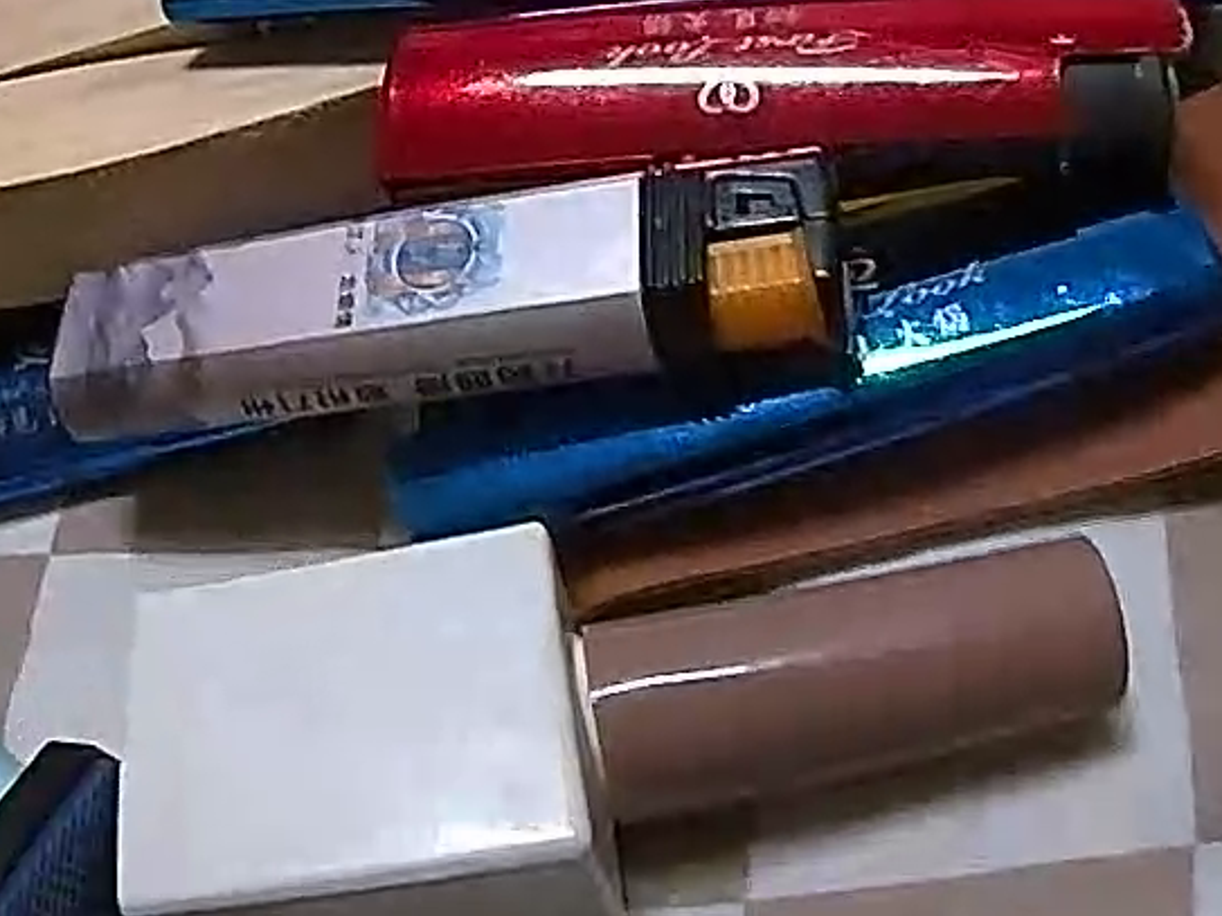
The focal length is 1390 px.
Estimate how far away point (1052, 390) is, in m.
0.129
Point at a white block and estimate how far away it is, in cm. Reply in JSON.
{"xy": [367, 759], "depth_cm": 10.3}
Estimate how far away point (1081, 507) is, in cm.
12.8
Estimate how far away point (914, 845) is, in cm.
11.3
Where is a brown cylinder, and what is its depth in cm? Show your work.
Pixel: (851, 680)
Edges: (837, 581), (877, 780)
Size in the image = √((877 − 837)² + (780 − 581)²) = 203 px
Real size ≈ 1.7 cm
Depth = focal length × real size ÷ size in the image = 1390 × 1.7 ÷ 203 = 11.6 cm
